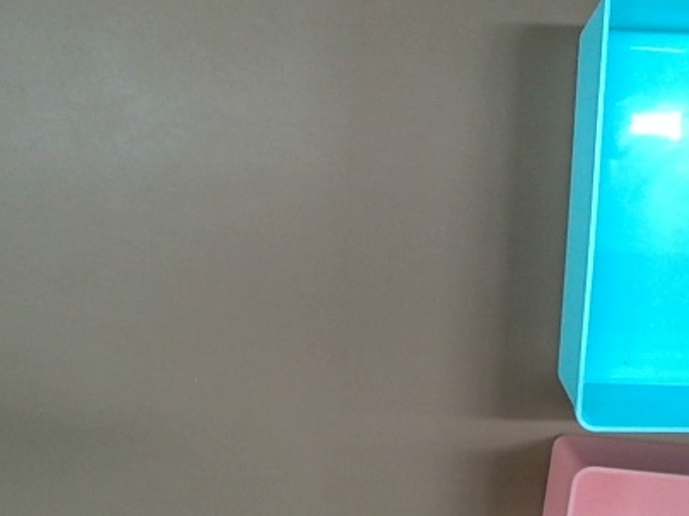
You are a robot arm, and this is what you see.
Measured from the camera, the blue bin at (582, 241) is 0.486 m away.
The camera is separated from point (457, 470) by 0.571 m.
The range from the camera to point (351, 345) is 0.572 m.
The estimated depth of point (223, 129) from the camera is 0.566 m.
